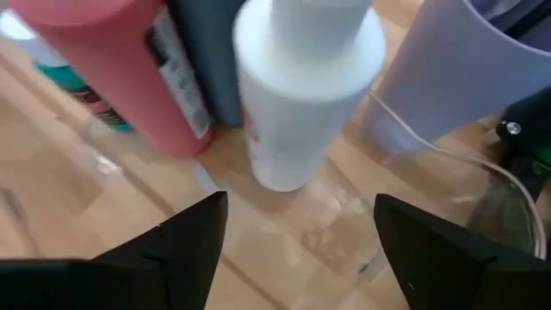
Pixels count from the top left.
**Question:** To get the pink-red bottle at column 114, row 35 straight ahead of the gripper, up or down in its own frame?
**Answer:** Up

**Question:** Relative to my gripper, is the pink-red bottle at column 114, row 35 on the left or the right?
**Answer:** Left

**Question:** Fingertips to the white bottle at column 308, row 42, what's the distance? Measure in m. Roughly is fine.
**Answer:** 0.06 m

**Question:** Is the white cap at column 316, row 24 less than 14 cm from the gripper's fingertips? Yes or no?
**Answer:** Yes

